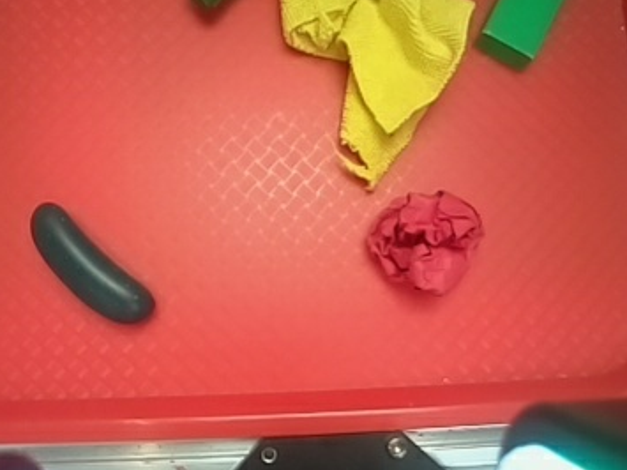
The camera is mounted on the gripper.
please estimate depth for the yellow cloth It's roughly 286 millimeters from the lens.
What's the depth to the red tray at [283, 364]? I'd estimate 279 millimeters.
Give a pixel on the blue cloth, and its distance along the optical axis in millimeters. I can't find the blue cloth in this picture.
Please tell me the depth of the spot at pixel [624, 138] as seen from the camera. Estimated at 305 millimeters.
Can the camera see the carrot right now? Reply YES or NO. NO.
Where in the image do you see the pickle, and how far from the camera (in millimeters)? [90, 262], 258 millimeters
